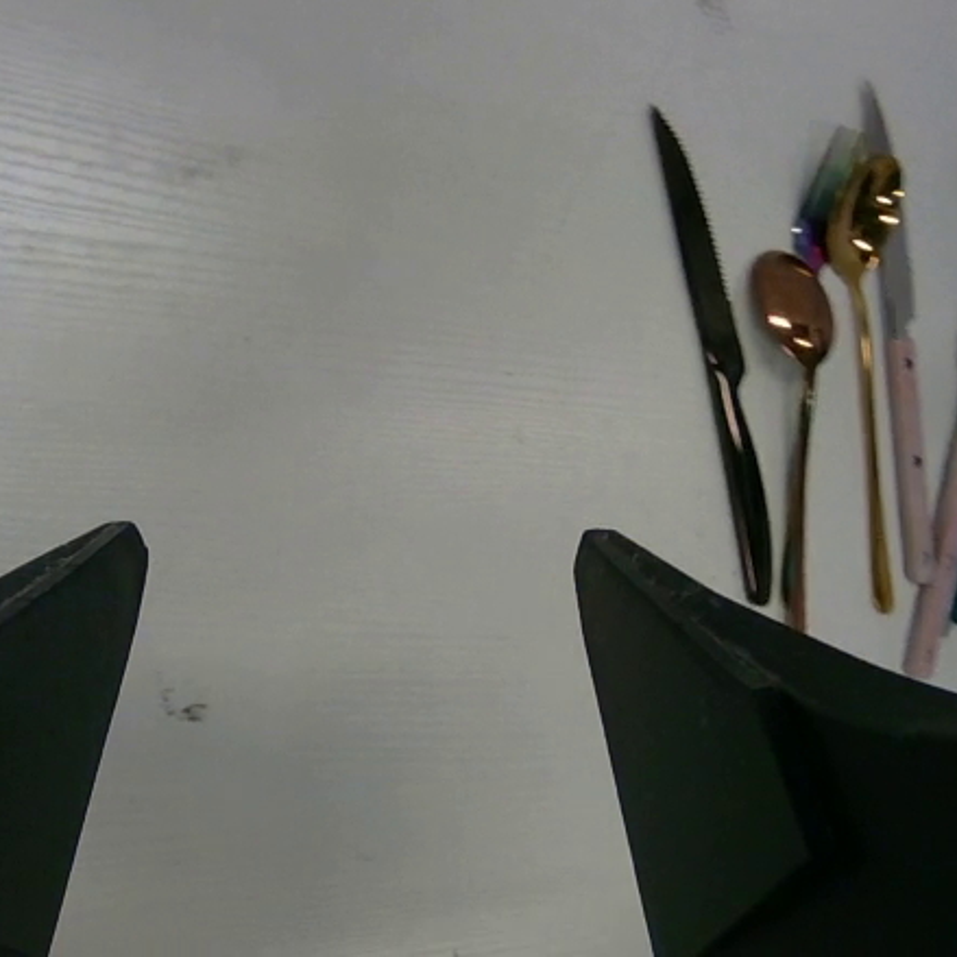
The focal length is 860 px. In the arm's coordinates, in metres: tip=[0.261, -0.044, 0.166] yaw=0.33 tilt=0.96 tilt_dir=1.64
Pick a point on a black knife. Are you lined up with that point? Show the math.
Black knife: at (720, 345)
Spot straight below the gripper: (221, 509)
Gap right in the image ≈ 0.207 m
Gap up in the image ≈ 0.068 m
Image right, in the arm's axes = (cos(yaw), sin(yaw)) = (cos(0.33), sin(0.33)) = (0.946, 0.324)
Image up, in the arm's axes = (-sin(yaw), cos(yaw)) = (-0.324, 0.946)
Move = gap right · image right + gap up · image up = 0.207 · (0.946, 0.324) + 0.068 · (-0.324, 0.946) = (0.174, 0.131) m
Goal = tip + move = (0.261, -0.044) + (0.174, 0.131) = (0.435, 0.087) m
Distance to move = √(0.174² + 0.131²) = 0.218 m
Lined up (within 0.02 m)? 0.218 ≥ 0.02, so no
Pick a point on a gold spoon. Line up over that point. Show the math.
Gold spoon: at (794, 304)
Spot straight below the gripper: (221, 509)
Gap right in the image ≈ 0.240 m
Gap up in the image ≈ 0.086 m
Image right, in the arm's axes = (cos(yaw), sin(yaw)) = (cos(0.33), sin(0.33)) = (0.946, 0.324)
Image up, in the arm's axes = (-sin(yaw), cos(yaw)) = (-0.324, 0.946)
Move = gap right · image right + gap up · image up = 0.240 · (0.946, 0.324) + 0.086 · (-0.324, 0.946) = (0.199, 0.159) m
Goal = tip + move = (0.261, -0.044) + (0.199, 0.159) = (0.460, 0.115) m
Distance to move = √(0.199² + 0.159²) = 0.255 m
Lined up to begin with (within 0.02 m)? 0.255 ≥ 0.02, so no
